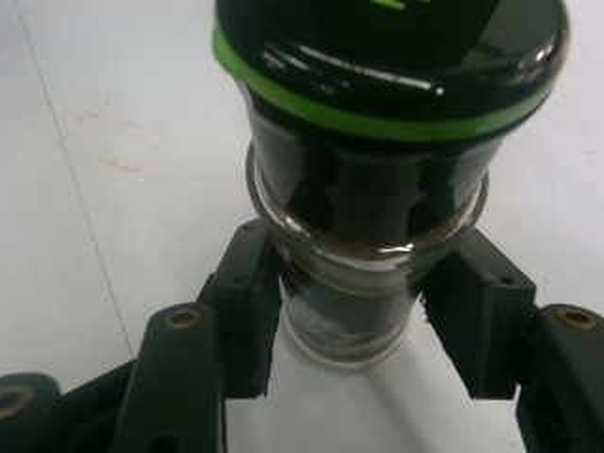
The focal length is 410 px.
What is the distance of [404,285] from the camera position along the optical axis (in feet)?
0.234

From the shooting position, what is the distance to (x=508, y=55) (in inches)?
1.61

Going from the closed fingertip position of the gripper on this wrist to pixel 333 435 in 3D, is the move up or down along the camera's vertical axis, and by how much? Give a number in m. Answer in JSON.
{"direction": "down", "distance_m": 0.054}

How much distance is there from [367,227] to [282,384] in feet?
0.280

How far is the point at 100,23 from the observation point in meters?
0.228

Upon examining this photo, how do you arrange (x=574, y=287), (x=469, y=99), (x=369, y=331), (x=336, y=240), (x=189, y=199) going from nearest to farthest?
(x=469, y=99)
(x=336, y=240)
(x=369, y=331)
(x=574, y=287)
(x=189, y=199)

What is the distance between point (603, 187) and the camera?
0.158 m

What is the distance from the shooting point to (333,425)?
11.9 cm

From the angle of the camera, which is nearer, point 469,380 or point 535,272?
point 469,380

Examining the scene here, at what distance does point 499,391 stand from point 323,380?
0.206 ft

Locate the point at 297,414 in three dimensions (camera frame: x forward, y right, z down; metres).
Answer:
(0.121, -0.001, 0.055)

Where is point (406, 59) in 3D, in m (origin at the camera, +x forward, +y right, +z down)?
(0.040, 0.010, -0.017)

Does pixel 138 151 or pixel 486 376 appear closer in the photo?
pixel 486 376

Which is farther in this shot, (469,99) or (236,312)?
(236,312)

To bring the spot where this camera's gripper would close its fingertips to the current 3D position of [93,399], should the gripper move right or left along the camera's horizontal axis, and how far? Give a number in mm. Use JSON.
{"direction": "left", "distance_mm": 43}

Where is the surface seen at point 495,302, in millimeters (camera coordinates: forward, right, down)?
(69, 33, 13)

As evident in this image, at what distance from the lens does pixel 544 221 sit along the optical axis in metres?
0.151

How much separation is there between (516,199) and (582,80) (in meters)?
0.085

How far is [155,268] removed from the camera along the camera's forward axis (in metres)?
0.149

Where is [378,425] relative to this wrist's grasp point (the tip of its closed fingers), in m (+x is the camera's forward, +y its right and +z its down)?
(0.006, 0.009, 0.051)

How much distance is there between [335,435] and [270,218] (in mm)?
83

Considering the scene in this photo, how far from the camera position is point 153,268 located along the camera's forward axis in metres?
0.149

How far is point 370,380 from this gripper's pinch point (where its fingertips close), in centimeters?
4.4

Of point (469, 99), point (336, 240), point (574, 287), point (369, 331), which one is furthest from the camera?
point (574, 287)

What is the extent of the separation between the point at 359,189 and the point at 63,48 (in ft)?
0.757

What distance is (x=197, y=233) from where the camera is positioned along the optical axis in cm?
15.6
